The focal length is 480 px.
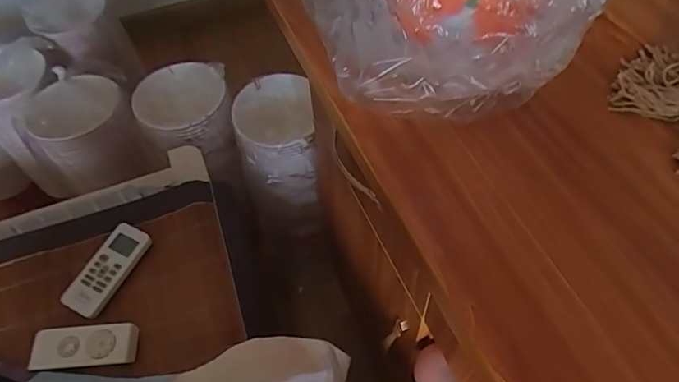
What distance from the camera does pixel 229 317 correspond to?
602mm

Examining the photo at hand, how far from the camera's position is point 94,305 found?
612mm

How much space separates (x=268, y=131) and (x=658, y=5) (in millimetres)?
592

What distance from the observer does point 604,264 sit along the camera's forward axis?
0.981ft

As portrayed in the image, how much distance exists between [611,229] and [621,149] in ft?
0.211

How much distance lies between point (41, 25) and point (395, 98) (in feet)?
2.786

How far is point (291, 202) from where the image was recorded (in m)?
0.861

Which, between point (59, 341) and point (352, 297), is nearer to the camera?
point (59, 341)

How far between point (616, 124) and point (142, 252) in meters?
0.572

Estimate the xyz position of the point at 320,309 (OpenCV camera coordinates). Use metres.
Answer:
(-0.042, 0.263, 1.059)

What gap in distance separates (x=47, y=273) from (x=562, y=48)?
26.04 inches

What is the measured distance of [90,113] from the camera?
81.0 cm

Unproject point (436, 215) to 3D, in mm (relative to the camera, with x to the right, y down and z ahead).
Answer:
(66, 17, 324)

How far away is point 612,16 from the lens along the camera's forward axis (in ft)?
1.378

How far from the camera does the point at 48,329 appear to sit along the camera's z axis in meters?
0.593

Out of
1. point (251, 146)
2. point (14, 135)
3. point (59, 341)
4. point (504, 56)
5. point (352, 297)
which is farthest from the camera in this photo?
point (352, 297)

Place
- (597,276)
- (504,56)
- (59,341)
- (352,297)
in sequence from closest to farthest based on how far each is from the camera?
(597,276) < (504,56) < (59,341) < (352,297)

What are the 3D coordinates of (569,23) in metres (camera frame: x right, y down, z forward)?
(0.146, -0.106, 0.305)

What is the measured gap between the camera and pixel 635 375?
0.267 m

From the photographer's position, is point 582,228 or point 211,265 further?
point 211,265

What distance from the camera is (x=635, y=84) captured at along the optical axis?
358 millimetres

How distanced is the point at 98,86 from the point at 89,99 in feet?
0.089

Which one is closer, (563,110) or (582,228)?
(582,228)
